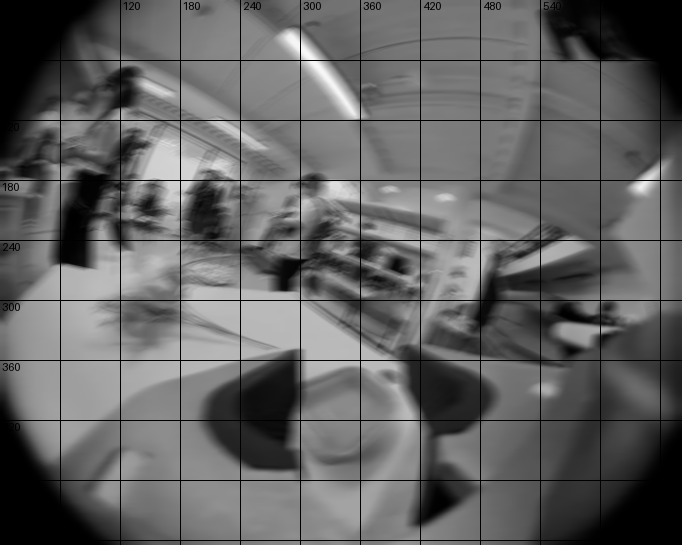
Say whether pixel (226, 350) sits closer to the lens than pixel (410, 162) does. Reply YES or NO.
YES.
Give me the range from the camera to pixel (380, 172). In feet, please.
Approximately 8.9 ft.
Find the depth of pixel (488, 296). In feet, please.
Approximately 10.6 ft.
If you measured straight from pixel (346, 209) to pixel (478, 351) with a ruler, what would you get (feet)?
Approximately 9.6 ft.
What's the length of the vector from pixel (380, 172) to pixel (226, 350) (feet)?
Approximately 10.8 ft.
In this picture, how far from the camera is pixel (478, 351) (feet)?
Approximately 4.7 ft.
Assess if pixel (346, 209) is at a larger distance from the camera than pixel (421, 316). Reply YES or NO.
YES.
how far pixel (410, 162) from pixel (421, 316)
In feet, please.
Approximately 8.1 ft.
